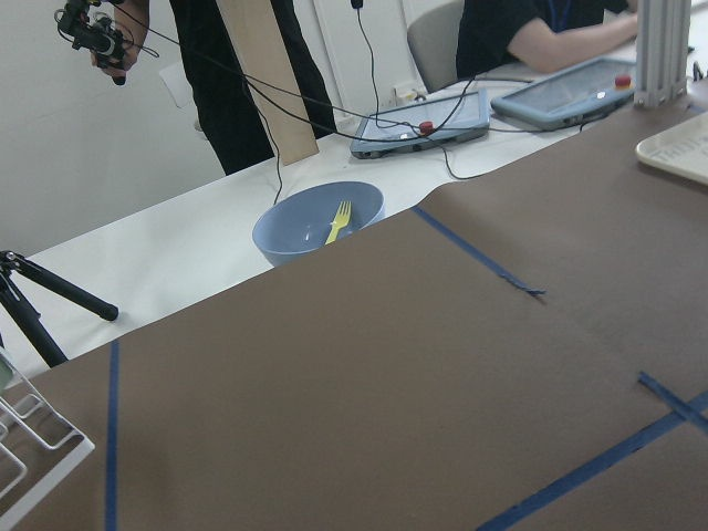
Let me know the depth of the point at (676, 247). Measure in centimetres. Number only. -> 45.3
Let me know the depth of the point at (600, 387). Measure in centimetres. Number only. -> 36.9
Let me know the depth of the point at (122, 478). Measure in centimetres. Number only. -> 43.9
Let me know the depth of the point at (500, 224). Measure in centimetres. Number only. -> 56.1
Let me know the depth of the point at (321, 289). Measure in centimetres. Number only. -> 56.6
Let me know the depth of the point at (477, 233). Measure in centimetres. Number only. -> 56.0
